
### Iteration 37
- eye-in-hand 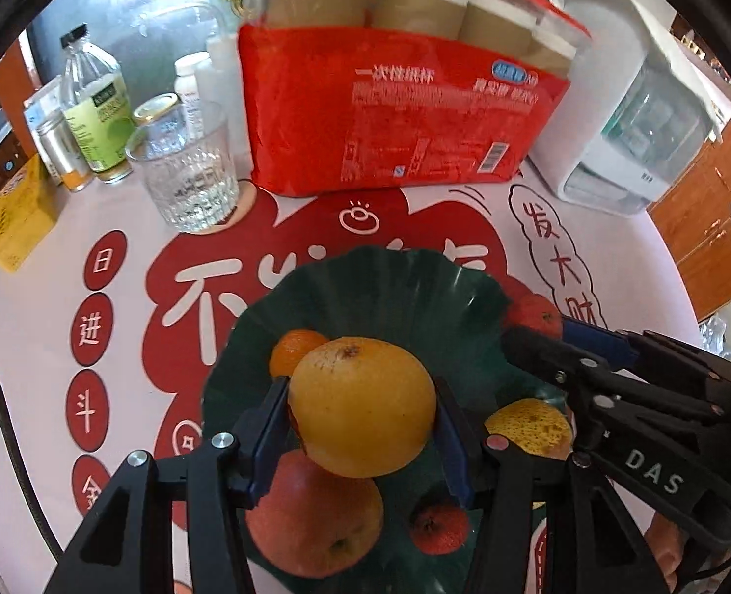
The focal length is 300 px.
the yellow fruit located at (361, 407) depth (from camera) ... 8.5 centimeters.
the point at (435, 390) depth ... 10.5 centimeters.

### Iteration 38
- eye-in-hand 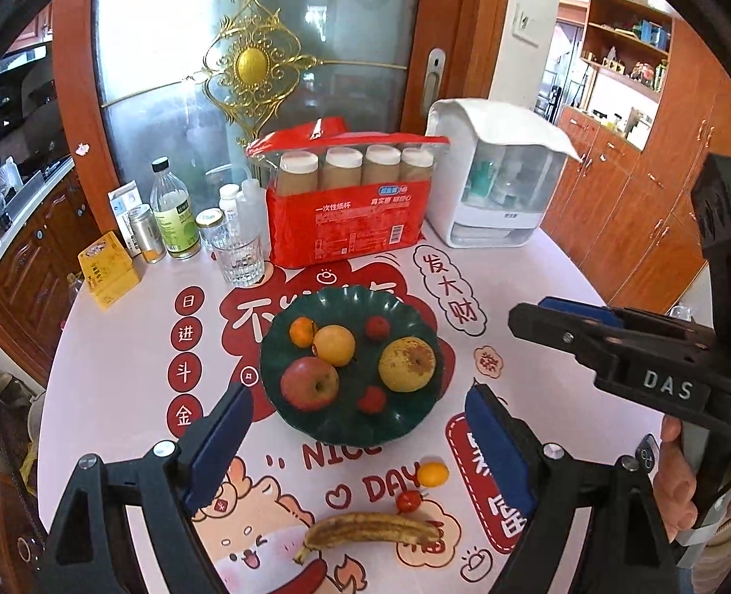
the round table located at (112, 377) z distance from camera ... 32.7 centimeters.
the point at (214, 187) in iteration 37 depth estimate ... 20.8 centimeters.
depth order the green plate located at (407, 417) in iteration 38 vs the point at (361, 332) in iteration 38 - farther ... The point at (361, 332) in iteration 38.
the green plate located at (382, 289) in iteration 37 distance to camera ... 20.0 centimeters.
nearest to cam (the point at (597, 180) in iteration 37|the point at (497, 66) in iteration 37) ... The point at (497, 66) in iteration 37.
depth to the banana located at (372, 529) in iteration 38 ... 23.7 centimeters.
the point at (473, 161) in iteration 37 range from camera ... 25.6 centimeters.
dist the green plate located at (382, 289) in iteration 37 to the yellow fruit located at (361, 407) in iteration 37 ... 12.2 centimeters.
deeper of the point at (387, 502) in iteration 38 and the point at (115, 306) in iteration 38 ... The point at (115, 306) in iteration 38.
